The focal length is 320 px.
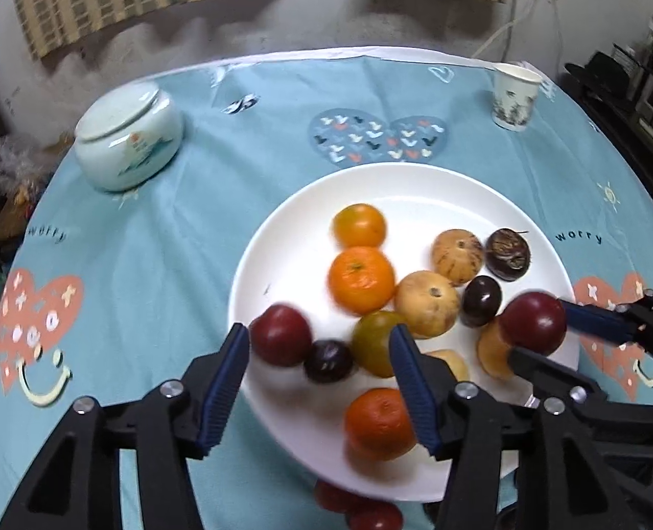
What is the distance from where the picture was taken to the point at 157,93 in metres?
0.267

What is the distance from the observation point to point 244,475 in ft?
0.535

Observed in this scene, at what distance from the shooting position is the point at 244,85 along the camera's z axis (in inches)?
15.18

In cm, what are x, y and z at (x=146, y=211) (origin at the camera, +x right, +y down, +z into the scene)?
(-17.7, -5.1, 26.9)

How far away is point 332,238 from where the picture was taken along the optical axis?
0.247 meters

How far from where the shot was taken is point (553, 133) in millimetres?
346

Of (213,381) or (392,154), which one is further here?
(392,154)

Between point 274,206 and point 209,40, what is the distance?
85.1 cm

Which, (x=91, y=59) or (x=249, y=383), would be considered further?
(x=91, y=59)

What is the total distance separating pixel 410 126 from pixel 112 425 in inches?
15.02

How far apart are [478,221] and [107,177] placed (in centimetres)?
36.5

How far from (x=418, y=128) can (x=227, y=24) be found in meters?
0.786

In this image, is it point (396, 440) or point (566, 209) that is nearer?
point (396, 440)

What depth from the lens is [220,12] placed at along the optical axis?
66.8cm

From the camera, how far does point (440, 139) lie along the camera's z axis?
0.326m

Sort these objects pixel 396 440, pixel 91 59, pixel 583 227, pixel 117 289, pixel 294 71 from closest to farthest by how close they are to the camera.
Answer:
pixel 396 440, pixel 117 289, pixel 583 227, pixel 294 71, pixel 91 59

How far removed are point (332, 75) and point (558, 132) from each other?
14.05 inches

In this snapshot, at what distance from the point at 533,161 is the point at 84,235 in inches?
20.56

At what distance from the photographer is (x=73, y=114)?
799 millimetres

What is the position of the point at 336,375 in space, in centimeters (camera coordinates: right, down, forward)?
(0.6, 6.5, 17.7)

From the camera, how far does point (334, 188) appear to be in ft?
0.820

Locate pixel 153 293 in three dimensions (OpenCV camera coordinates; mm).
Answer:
(-139, 25, 226)

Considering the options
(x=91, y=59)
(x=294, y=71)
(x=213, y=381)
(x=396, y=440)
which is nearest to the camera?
(x=213, y=381)
